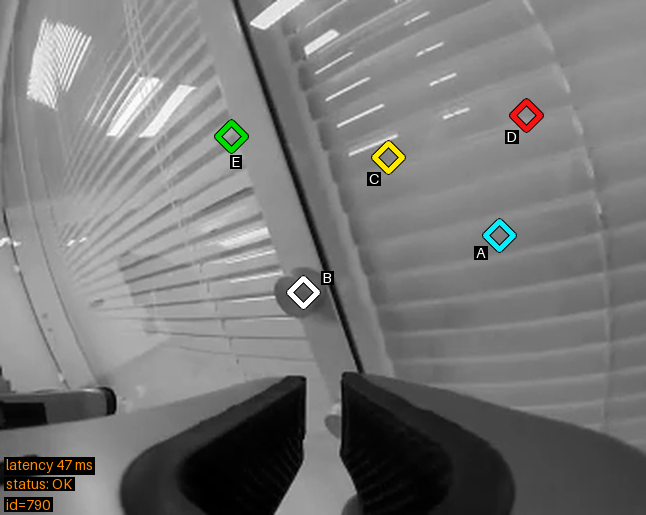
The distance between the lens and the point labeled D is 0.13 m.
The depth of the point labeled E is 0.23 m.
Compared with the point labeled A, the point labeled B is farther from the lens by 0.05 m.
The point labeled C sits 0.17 m from the camera.
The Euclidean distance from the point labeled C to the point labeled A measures 0.08 m.
